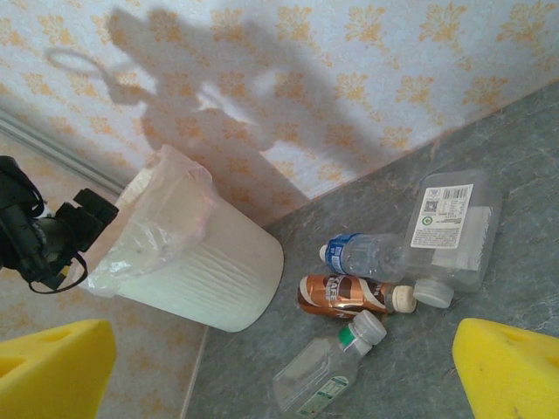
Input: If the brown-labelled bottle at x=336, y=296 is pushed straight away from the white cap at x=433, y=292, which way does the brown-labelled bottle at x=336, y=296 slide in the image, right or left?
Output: left
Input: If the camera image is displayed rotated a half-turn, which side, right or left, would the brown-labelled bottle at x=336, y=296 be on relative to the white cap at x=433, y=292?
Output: right
